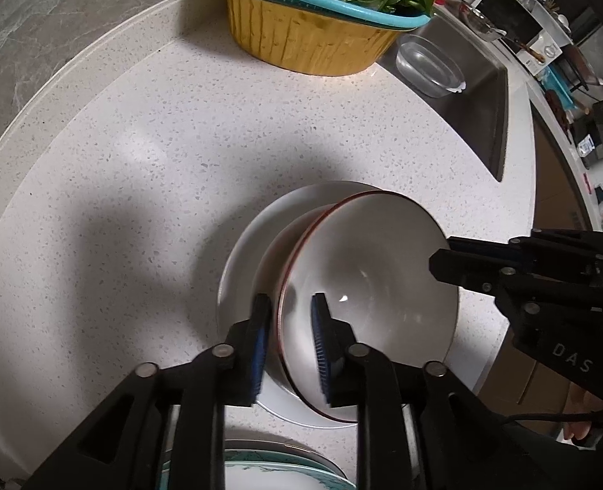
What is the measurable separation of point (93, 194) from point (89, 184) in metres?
0.014

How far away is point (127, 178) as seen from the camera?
0.177 m

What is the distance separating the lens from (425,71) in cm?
56.1

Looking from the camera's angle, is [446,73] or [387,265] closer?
[387,265]

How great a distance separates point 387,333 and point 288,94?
9.36 inches

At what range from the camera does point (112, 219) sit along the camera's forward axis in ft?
0.549

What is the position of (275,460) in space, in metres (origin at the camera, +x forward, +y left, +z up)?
(0.143, 0.017, -0.165)

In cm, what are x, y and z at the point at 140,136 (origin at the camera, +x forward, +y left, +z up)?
(18.6, 14.7, 10.0)

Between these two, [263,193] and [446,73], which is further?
[446,73]

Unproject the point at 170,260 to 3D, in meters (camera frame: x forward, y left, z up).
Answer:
(0.175, 0.098, -0.012)

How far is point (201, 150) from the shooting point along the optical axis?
198 millimetres

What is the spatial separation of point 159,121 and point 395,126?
243 mm

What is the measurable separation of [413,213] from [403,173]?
10.0cm

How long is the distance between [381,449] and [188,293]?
169mm

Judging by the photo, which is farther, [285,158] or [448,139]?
[448,139]

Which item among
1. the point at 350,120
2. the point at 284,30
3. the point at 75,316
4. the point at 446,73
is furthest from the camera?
the point at 446,73

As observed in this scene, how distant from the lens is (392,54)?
0.578 metres

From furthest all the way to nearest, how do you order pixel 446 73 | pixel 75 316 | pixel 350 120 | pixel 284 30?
pixel 446 73 → pixel 350 120 → pixel 284 30 → pixel 75 316

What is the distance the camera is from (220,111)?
0.209 metres

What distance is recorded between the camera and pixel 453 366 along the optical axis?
21.0 centimetres

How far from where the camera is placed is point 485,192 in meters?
0.262

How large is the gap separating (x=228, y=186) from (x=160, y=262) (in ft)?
0.268

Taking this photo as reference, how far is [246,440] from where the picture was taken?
0.154 meters
